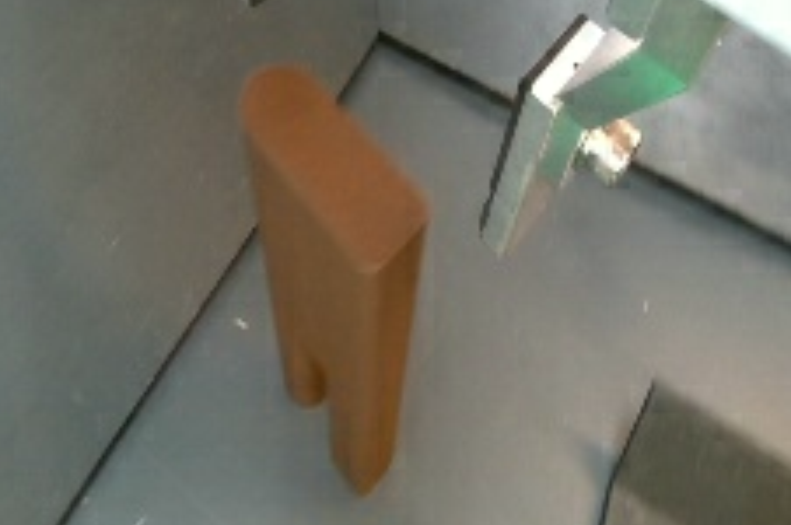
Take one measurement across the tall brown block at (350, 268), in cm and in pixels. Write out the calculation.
Physical size ≈ 14.8 cm
Opposite edges: (321, 85), (384, 472)
Size in the image = √((384 - 321)² + (472 - 85)²) = 392 px
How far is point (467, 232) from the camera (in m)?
0.32
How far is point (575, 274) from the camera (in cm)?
30.7
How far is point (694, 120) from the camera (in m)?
0.32
